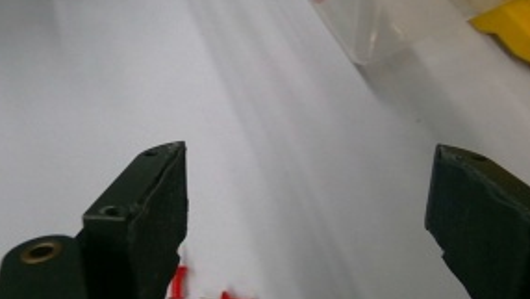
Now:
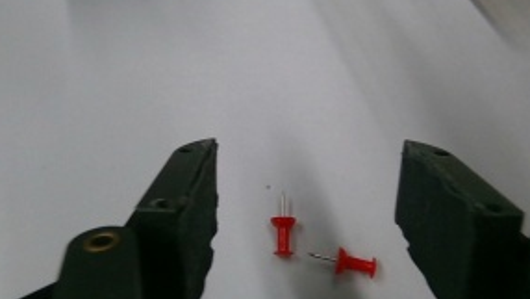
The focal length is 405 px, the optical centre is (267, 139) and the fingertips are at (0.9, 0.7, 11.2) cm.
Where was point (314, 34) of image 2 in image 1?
[213, 92]
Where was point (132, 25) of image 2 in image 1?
[51, 83]
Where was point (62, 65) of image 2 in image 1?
out of view
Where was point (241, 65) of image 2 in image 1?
[148, 124]
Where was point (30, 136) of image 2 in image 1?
out of view
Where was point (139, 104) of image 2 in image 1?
[55, 163]
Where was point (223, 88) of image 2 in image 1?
[131, 146]
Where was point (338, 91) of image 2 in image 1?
[231, 146]
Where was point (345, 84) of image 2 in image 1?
[238, 139]
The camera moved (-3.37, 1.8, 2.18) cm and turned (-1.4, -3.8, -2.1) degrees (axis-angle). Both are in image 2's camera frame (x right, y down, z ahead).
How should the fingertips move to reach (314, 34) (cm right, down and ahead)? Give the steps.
Match in image 1: (213, 92)
Lens distortion: small
Without the rotation = (213, 92) rotated by (1.4, 3.8, 2.1) degrees = (242, 81)
Disparity in x = 242 − 314 = -72 px
Pixels from centre = 242 − 267 = -25 px
Depth = (focal length × move right − pixels from centre × move ahead) / disparity = (405 × (-3.37) − (-25) × 2.18) / (-72) = (-1364.85 − (-54.5)) / (-72) = -1310.35 / (-72) = 18.2 cm
Right of the camera = (x − centre x) × depth / focal length = (314 − 267) × 18.2 / 405 = 2.1 cm
Down from the camera = (y − centre y) × depth / focal length = (34 − 139) × 18.2 / 405 = -4.7 cm
Offset = (right, down, depth) − fingertips = (2.1, -4.7, 18.2) − (0.9, 0.7, 11.2) = (1.2, -5.4, 7.0) cm
Between the fingers? no
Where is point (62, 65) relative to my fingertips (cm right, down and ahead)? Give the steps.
Match in image 1: out of view, so can't triangulate
Estimated depth ≈ 19.4 cm
Right of the camera ≈ -10.0 cm
Down from the camera ≈ -3.5 cm
Offset = (right, down, depth) − fingertips = (-10.0, -3.5, 19.4) − (0.9, 0.7, 11.2) = (-10.9, -4.2, 8.2) cm
Between the fingers? no
